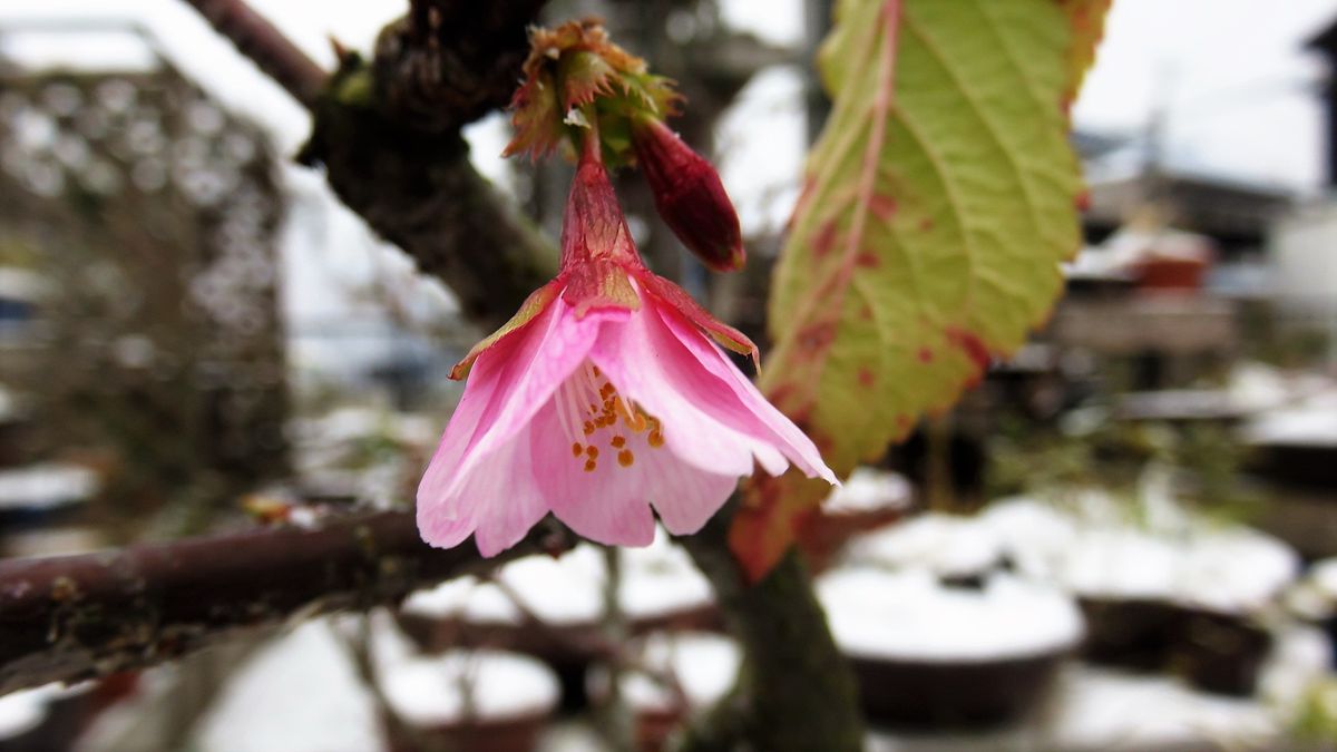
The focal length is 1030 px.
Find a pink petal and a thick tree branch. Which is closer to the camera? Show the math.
Pink petal: at (500, 423), depth ≈ 6.0 cm
Thick tree branch: at (776, 658), depth ≈ 10.2 cm
Compare the depths: 6.0 < 10.2
Closer to the camera: pink petal
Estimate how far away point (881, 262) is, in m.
0.09
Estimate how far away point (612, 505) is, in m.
0.07
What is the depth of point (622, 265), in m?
0.07
